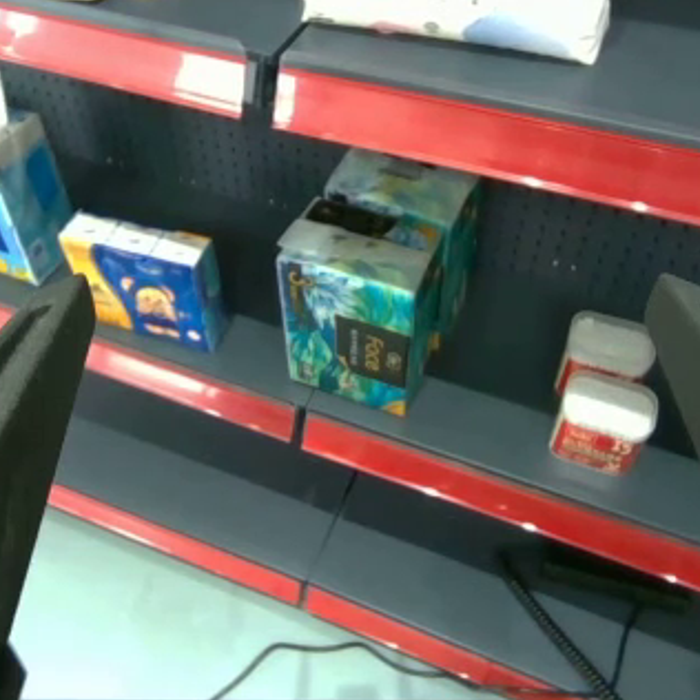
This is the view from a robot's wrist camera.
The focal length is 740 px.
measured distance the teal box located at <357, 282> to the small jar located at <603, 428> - 26 cm.
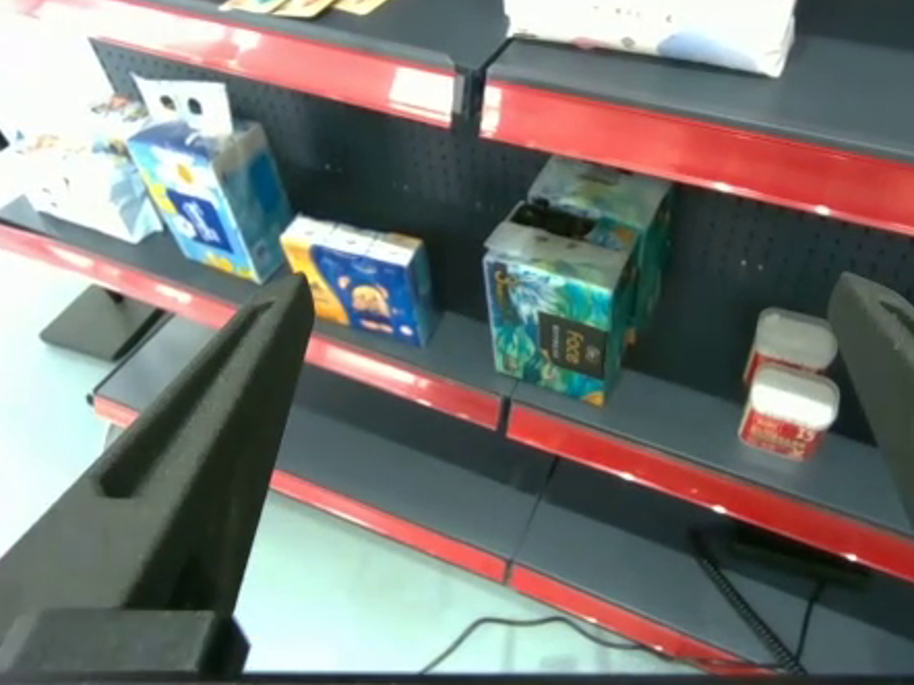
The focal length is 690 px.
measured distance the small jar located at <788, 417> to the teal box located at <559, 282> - 26 cm.
